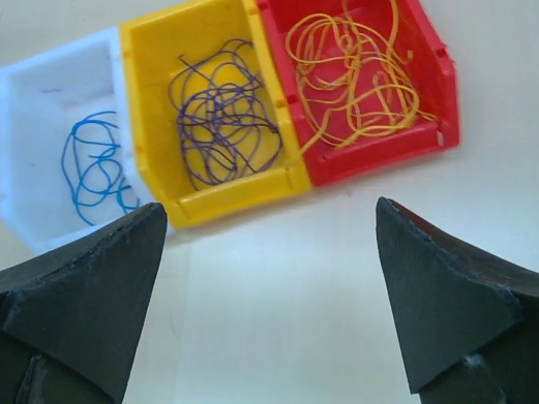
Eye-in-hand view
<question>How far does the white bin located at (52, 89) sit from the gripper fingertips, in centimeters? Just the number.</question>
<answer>33.4</answer>
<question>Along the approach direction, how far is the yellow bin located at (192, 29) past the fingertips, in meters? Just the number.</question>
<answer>0.243</answer>
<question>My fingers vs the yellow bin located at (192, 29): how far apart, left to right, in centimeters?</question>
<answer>left by 7.5</answer>
